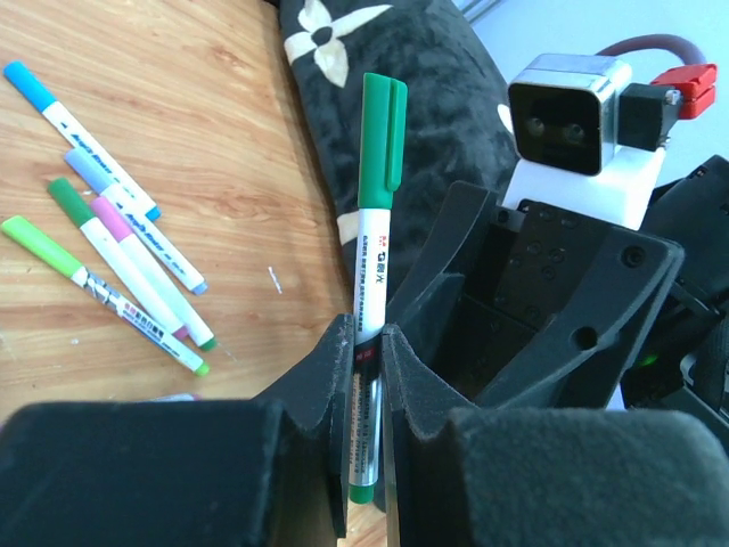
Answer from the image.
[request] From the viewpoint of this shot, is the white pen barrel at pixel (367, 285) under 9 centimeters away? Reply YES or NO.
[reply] NO.
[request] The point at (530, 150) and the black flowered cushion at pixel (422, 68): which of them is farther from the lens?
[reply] The black flowered cushion at pixel (422, 68).
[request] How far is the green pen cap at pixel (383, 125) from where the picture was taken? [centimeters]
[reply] 12.9 centimeters.
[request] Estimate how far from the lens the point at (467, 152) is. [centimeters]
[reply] 43.1 centimeters.
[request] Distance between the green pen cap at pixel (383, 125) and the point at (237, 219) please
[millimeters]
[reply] 288 millimeters.
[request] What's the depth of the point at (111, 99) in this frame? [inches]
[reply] 13.1 inches.
